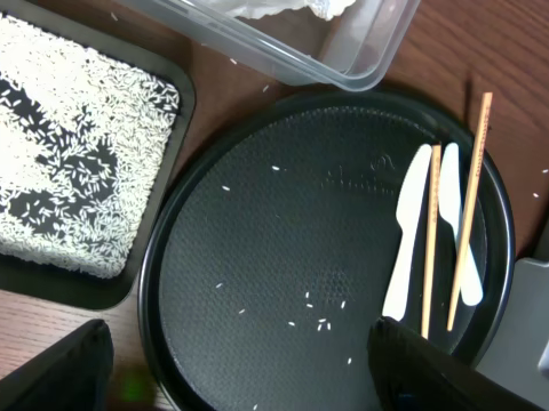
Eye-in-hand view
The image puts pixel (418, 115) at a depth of 33.5 cm.
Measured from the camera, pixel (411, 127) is 34.0 cm away.
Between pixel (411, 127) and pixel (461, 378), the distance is 30.5 cm.
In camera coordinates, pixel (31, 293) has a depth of 25.0 cm.
